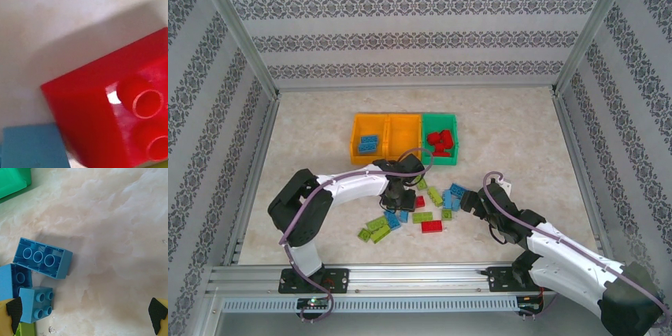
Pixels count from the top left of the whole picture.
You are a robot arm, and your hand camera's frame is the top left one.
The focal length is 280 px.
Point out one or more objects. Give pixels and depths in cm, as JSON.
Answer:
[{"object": "red brick", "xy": [137, 101], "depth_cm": 8.4}]

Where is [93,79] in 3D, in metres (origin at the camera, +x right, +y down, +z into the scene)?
(0.002, -0.001, 0.086)

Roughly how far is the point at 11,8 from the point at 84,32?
0.025 metres

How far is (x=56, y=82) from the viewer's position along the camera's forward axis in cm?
9.2

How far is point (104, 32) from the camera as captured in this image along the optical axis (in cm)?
9.4

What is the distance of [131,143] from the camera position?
0.089 m

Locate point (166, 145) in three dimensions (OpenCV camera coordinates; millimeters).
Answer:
(24, 19, 90)

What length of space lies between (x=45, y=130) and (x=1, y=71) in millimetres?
25

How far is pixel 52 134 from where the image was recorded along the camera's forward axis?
0.300 ft

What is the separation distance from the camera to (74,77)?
9.1 cm

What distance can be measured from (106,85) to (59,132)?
2.8 centimetres

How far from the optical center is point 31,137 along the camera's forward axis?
89 millimetres

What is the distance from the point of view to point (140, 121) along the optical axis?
88mm

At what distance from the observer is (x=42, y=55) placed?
9.0 centimetres
